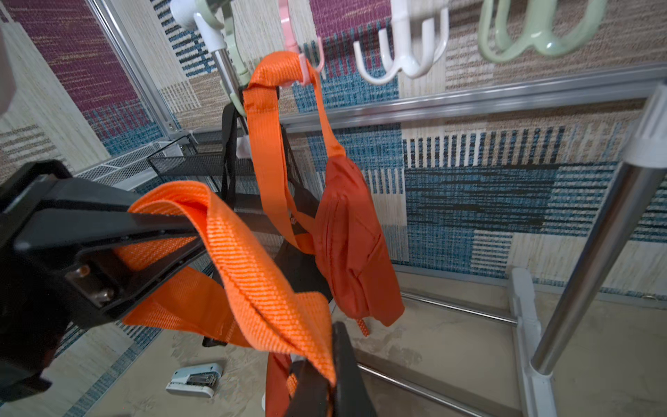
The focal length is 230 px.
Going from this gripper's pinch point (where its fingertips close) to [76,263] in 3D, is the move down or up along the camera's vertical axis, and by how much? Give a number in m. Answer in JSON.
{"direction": "up", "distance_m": 0.026}

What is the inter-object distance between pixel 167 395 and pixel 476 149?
30.34 inches

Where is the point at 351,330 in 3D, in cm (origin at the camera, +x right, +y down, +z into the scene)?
(4.9, 25.5, 51.6)

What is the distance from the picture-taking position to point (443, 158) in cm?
46.2

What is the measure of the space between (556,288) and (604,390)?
183 millimetres

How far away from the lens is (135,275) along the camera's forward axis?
0.432ft

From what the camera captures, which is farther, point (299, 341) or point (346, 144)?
point (346, 144)

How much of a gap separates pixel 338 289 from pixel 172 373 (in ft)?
1.593

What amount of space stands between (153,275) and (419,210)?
515 millimetres

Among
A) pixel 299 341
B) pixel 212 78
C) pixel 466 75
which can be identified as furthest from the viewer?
pixel 212 78

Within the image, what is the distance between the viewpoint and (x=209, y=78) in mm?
546

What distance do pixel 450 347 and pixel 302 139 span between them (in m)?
0.512

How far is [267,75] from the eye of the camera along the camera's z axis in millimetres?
254

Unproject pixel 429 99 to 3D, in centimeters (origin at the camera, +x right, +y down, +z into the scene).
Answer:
(16.0, -15.9, 37.4)

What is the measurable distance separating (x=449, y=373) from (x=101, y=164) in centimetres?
84.3

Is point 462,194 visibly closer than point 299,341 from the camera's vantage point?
No

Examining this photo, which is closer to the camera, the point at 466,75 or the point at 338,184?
the point at 338,184

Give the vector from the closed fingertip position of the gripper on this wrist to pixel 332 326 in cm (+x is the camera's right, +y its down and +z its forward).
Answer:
(0.1, -0.7, -0.4)

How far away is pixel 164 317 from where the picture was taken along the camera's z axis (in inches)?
5.75

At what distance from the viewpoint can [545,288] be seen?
19.58 inches

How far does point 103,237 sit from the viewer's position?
0.113 metres

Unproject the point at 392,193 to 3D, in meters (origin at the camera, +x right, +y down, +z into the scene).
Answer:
(0.146, -0.027, 0.549)

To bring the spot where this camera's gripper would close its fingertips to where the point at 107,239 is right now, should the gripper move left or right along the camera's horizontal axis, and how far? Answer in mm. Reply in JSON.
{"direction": "left", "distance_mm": 110}

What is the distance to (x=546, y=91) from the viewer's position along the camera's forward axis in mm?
320

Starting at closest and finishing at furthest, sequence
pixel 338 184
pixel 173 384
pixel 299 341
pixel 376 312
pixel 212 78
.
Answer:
pixel 299 341 < pixel 338 184 < pixel 376 312 < pixel 173 384 < pixel 212 78

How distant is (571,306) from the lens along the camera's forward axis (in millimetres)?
264

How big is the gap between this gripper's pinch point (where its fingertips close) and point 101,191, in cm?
15.4
